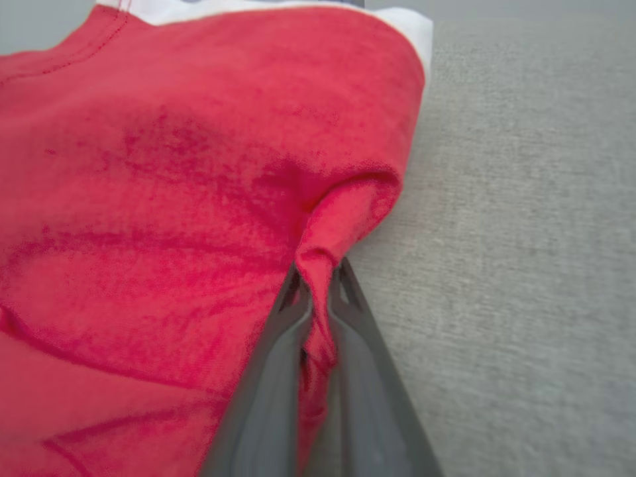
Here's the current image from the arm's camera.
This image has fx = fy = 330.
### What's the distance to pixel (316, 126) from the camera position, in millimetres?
93

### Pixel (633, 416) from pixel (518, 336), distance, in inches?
1.1

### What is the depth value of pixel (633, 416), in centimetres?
7.3

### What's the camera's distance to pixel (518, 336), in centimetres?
8.6

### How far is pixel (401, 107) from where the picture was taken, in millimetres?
100

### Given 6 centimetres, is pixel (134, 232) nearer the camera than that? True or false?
false

